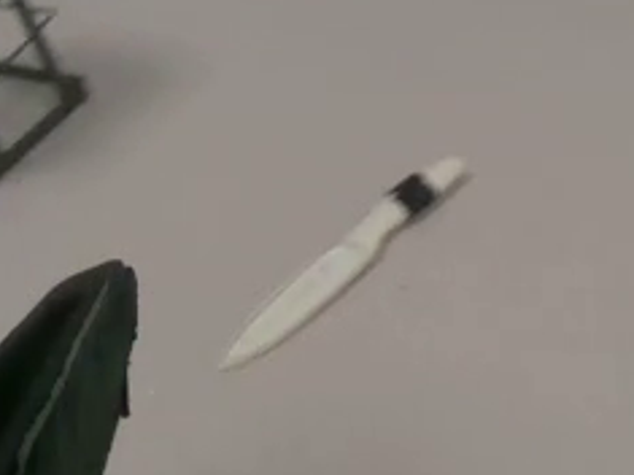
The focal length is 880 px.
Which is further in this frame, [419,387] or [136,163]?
[136,163]

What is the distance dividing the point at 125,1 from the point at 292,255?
0.363 m

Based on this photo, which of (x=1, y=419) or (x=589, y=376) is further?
(x=589, y=376)

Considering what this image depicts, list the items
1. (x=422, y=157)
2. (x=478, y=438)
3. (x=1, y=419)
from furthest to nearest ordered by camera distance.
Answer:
(x=422, y=157)
(x=478, y=438)
(x=1, y=419)

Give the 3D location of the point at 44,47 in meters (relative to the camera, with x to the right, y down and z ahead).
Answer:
(-0.184, -0.129, 0.644)

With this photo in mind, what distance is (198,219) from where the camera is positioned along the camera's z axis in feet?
1.851

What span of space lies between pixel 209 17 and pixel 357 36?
13.1 cm

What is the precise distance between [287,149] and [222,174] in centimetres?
4.7

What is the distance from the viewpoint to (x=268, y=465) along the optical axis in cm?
42.7

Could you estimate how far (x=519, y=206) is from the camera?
53.8cm

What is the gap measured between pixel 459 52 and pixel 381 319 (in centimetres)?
27.1

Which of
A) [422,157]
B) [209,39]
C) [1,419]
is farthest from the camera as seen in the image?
[209,39]

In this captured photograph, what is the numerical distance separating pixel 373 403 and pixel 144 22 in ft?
1.435

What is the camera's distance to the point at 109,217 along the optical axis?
0.577 m

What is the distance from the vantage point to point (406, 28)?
70.5 centimetres

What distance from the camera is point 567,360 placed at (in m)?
0.448

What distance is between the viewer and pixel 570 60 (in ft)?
2.129

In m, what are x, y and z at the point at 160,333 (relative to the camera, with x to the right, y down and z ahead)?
(-0.085, 0.053, 0.497)

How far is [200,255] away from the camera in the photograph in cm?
53.9

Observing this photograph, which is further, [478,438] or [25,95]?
[25,95]

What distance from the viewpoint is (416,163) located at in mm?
580

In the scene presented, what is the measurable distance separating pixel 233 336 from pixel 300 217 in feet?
0.325

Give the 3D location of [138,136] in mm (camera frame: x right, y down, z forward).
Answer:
(-121, -69, 639)
